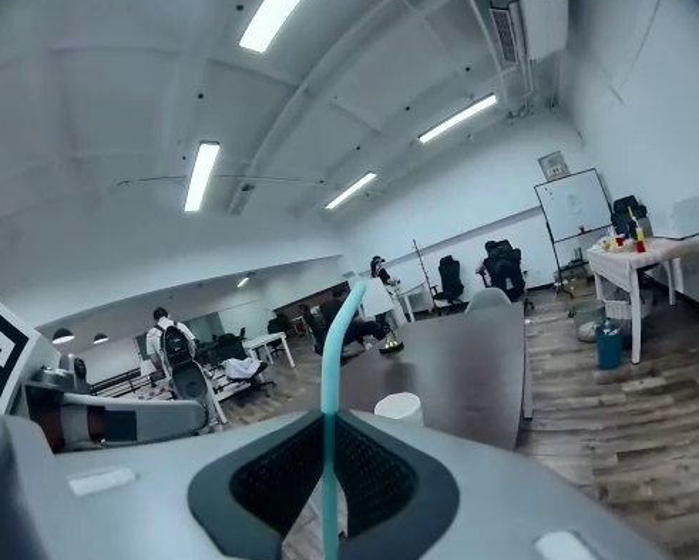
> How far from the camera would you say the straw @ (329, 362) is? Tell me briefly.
The straw @ (329, 362) appears at a camera distance of 0.10 m.
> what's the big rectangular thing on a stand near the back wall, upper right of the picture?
It's a whiteboard on a stand.
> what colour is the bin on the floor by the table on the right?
Teal blue
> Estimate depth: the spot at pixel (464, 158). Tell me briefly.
Looking through the camera, the spot at pixel (464, 158) is about 3.47 m away.
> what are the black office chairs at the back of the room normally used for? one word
Sitting
